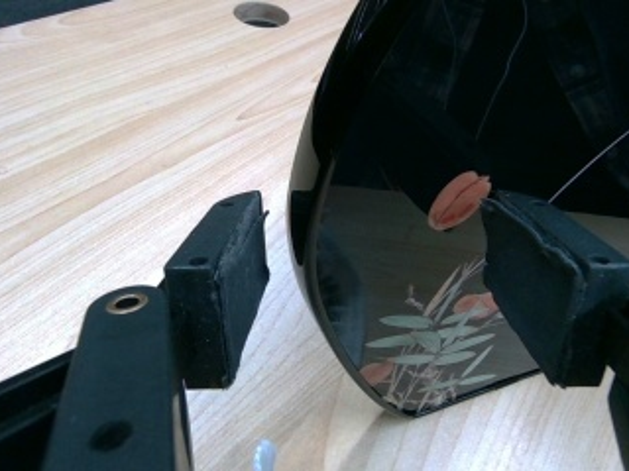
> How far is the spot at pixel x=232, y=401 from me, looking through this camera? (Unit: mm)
175
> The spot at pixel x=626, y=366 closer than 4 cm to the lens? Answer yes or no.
No.
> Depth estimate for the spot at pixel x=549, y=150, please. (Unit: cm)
8.9
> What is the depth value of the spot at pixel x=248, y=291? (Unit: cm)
8.9
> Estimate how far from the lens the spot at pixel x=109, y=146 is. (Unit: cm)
25.9
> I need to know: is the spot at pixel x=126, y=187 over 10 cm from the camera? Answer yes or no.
Yes.
